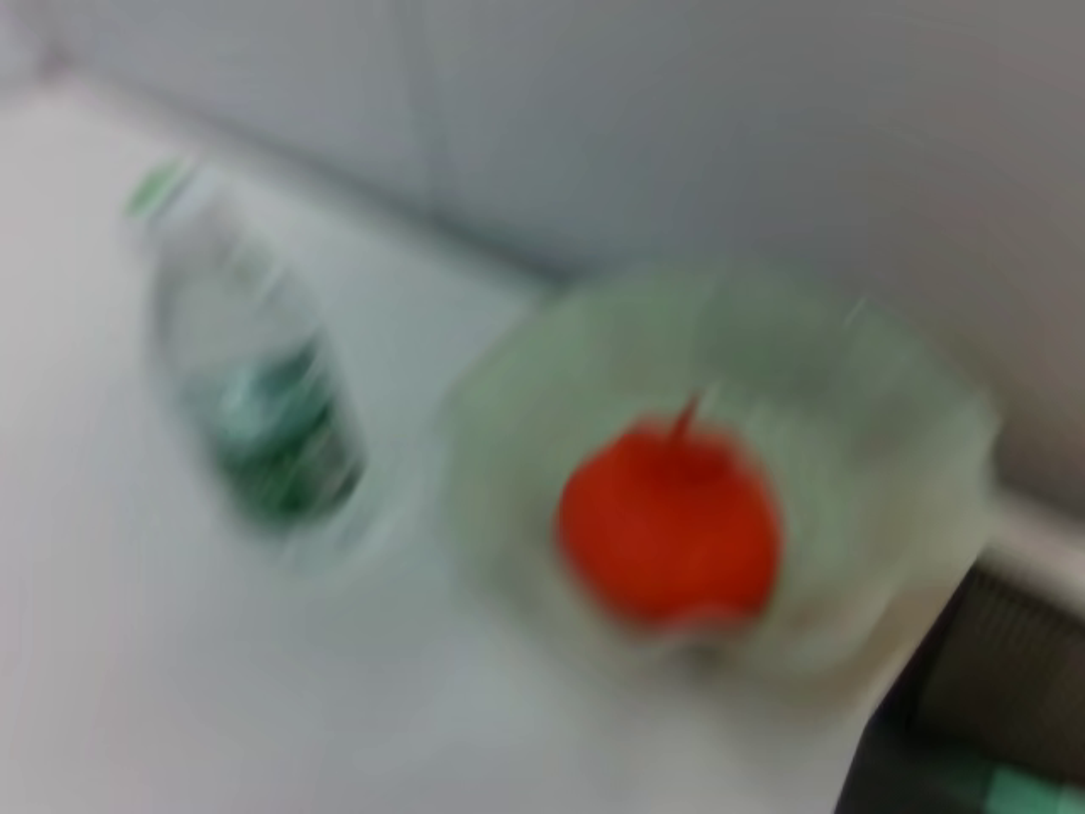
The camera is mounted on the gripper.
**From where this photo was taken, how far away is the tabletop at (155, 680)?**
It's about 40.1 centimetres away.

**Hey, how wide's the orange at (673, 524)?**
That'd be about 7.6 centimetres.

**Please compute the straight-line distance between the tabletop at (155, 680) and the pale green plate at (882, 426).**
Approximately 31.1 centimetres.

